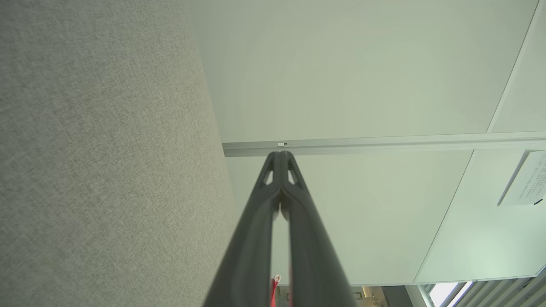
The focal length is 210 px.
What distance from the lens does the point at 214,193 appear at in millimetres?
388

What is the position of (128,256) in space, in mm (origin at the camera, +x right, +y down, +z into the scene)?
(-132, 100, 182)

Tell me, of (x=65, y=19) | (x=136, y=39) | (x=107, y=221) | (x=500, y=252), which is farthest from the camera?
(x=500, y=252)

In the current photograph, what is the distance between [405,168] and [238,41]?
78.3cm

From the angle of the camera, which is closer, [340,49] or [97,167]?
[97,167]

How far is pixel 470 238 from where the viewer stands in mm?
998

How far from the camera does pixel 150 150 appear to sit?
0.712 feet

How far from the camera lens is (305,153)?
0.812 meters

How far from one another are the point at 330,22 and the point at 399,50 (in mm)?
229

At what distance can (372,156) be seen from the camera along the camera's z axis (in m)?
0.809

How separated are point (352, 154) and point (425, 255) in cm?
79.2

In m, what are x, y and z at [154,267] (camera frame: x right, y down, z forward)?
(-0.126, 0.128, 0.213)

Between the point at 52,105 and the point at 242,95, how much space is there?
606 millimetres

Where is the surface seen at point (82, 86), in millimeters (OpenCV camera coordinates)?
(-141, -44, 146)

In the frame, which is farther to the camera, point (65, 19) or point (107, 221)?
point (107, 221)

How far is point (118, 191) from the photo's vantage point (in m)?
0.175

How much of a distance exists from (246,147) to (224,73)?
11.33 inches

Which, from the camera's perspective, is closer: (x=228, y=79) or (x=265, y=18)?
(x=265, y=18)

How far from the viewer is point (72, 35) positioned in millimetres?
138

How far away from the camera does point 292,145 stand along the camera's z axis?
2.619 feet

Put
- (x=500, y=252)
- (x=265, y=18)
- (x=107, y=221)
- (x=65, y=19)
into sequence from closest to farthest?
(x=65, y=19) → (x=107, y=221) → (x=265, y=18) → (x=500, y=252)

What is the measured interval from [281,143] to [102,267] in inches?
26.40

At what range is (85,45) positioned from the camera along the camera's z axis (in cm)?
14.9
